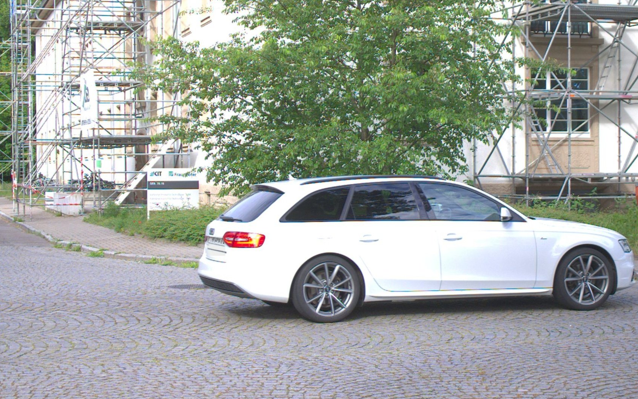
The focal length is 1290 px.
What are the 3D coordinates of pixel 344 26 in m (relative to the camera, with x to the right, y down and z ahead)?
(0.53, -3.58, 26.88)

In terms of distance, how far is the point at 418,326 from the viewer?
12.4 m

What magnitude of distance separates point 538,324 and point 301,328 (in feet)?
7.55

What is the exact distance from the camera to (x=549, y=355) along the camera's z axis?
411 inches

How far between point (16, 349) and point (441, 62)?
1829 centimetres

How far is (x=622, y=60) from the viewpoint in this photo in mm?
34201

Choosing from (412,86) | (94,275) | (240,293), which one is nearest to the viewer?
(240,293)

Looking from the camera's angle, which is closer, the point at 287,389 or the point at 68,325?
the point at 287,389

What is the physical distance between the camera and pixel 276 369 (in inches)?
384

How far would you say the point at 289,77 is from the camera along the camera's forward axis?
2543 cm

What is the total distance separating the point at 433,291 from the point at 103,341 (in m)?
3.33

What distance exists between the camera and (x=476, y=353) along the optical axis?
1057 centimetres

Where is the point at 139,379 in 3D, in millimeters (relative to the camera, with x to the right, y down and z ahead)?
(-1279, 1275, 9216)

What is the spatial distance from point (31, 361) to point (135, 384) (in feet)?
4.88

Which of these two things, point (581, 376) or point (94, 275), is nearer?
point (581, 376)

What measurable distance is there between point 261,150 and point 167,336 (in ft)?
51.0

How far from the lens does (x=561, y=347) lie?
10.9 meters

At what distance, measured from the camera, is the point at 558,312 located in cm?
1320

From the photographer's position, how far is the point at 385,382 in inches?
363

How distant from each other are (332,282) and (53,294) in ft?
13.8

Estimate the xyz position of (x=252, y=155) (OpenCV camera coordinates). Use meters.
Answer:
(-1.38, -0.92, 26.92)

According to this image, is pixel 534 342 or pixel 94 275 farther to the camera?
pixel 94 275

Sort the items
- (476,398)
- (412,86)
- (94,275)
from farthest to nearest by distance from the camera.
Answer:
(412,86) → (94,275) → (476,398)
